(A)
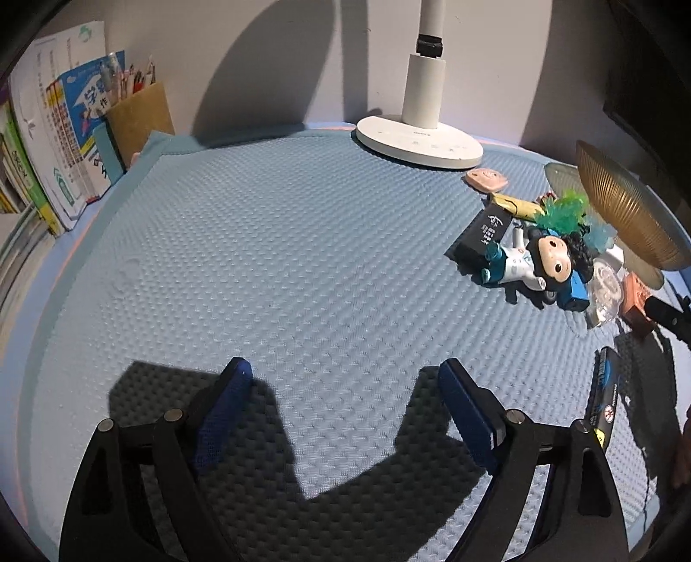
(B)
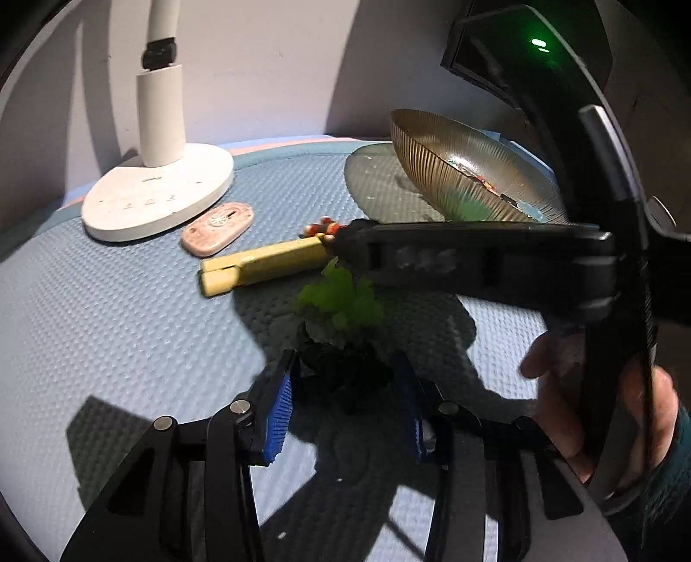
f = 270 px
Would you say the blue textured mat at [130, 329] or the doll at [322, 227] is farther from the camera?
The doll is more distant.
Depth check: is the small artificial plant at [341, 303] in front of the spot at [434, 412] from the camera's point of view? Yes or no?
no
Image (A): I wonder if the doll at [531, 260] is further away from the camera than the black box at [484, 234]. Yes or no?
no
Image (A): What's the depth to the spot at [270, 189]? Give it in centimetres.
Estimated at 20.6cm.
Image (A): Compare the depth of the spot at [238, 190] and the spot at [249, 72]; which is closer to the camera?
The spot at [238, 190], I think.
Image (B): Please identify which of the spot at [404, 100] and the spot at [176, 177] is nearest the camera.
It looks like the spot at [176, 177] is nearer.
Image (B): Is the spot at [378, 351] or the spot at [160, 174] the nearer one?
The spot at [378, 351] is closer to the camera.
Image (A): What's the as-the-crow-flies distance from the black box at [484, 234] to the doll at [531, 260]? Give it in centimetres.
That's roughly 4.0cm.
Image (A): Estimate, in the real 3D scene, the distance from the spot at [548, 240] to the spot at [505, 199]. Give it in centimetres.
Just about 8.3cm.
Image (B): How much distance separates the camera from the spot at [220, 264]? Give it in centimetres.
That's 14.2cm.
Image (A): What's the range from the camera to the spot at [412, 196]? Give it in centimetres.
It's roughly 20.7cm from the lens.
